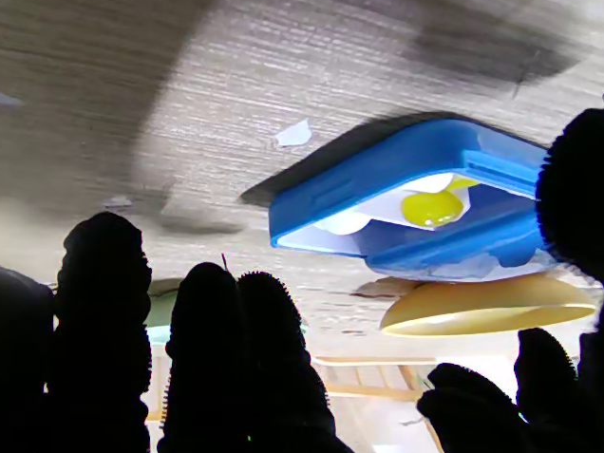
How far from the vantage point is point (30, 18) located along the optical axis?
0.07m

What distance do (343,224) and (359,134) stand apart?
2.7 centimetres

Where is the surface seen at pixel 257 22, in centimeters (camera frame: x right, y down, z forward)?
(-0.7, -3.2, 8.0)

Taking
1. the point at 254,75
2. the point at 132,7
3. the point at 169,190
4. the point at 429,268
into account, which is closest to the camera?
the point at 132,7

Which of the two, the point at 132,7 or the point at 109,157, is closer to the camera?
the point at 132,7

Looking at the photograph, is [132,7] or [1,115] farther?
[1,115]

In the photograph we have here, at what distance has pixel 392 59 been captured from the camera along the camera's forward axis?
0.310 feet

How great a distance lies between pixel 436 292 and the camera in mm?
273

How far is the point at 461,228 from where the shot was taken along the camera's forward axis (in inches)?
5.75

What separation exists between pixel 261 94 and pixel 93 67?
32mm

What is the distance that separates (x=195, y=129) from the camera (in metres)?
0.11

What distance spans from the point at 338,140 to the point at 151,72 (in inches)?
1.90

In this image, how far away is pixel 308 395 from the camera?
0.12 m

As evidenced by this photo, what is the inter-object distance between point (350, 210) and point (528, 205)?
4.3cm

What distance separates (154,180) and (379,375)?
0.66m

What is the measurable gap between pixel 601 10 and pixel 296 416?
90 mm

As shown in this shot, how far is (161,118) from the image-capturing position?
103 millimetres

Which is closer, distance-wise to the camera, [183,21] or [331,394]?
[183,21]

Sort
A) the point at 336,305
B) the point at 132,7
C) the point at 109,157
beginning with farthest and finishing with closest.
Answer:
the point at 336,305 → the point at 109,157 → the point at 132,7

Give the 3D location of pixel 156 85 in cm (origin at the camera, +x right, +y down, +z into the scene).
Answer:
(-2.7, -2.6, 9.2)

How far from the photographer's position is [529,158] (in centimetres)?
12.4

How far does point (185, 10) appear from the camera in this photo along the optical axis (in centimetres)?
7.5

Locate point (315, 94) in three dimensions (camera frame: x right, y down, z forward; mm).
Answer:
(2, -26, 102)
